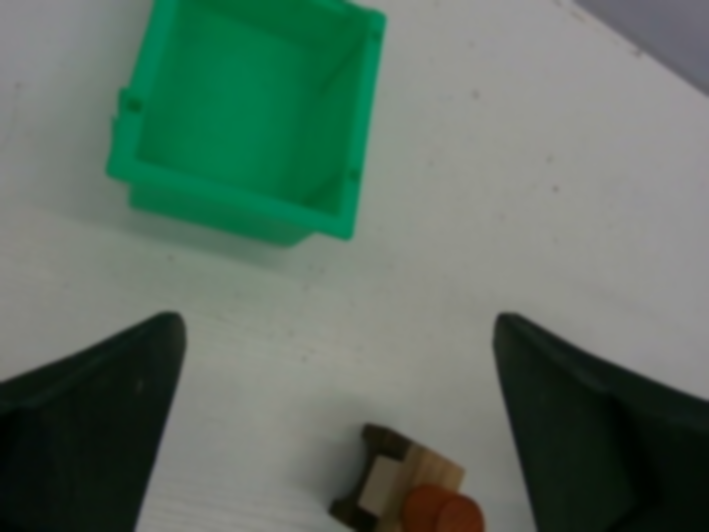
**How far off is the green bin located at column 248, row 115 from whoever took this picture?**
approx. 35.3 cm

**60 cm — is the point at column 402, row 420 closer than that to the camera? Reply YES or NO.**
YES

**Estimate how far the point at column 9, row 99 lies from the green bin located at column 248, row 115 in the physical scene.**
approx. 13.8 cm

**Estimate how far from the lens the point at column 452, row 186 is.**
approx. 40.5 cm

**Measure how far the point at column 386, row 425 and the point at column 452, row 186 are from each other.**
approx. 18.9 cm

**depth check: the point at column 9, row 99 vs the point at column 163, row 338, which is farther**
the point at column 9, row 99

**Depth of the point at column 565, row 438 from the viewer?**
approx. 9.8 cm

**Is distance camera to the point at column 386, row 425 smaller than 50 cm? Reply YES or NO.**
YES

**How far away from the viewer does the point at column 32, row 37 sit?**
approx. 30.2 cm

